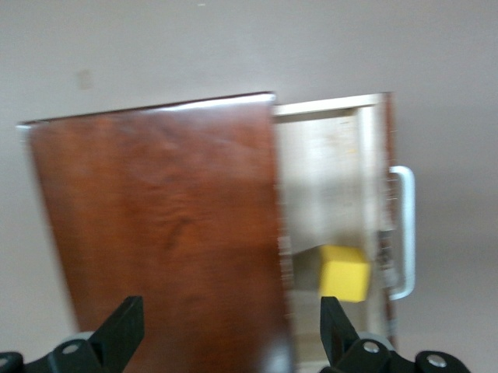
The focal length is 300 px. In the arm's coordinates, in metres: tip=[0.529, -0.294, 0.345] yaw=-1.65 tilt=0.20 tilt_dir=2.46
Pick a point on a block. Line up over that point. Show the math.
Block: at (344, 272)
Where the gripper would land: (257, 217)
Error right in the image ≈ 0.092 m
Error up in the image ≈ -0.068 m
Image right, in the arm's axes = (cos(yaw), sin(yaw)) = (cos(-1.65), sin(-1.65)) = (-0.079, -0.997)
Image up, in the arm's axes = (-sin(yaw), cos(yaw)) = (0.997, -0.079)
Move = error right × image right + error up × image up = 0.092 × (-0.079, -0.997) + (-0.068) × (0.997, -0.079) = (-0.075, -0.086) m
Goal = tip + move = (0.529, -0.294) + (-0.075, -0.086) = (0.454, -0.380) m
Distance to move = √((-0.075)² + (-0.086)²) = 0.114 m
Lined up already (within 0.02 m)? 0.114 ≥ 0.02, so no
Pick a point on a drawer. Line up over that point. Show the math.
Drawer: at (327, 170)
Where the gripper would land: (257, 217)
Error right in the image ≈ 0.076 m
Error up in the image ≈ 0.032 m
Image right, in the arm's axes = (cos(yaw), sin(yaw)) = (cos(-1.65), sin(-1.65)) = (-0.079, -0.997)
Image up, in the arm's axes = (-sin(yaw), cos(yaw)) = (0.997, -0.079)
Move = error right × image right + error up × image up = 0.076 × (-0.079, -0.997) + 0.032 × (0.997, -0.079) = (0.026, -0.078) m
Goal = tip + move = (0.529, -0.294) + (0.026, -0.078) = (0.555, -0.372) m
Distance to move = √(0.026² + (-0.078)²) = 0.082 m
Lined up already (within 0.02 m)? 0.082 ≥ 0.02, so no
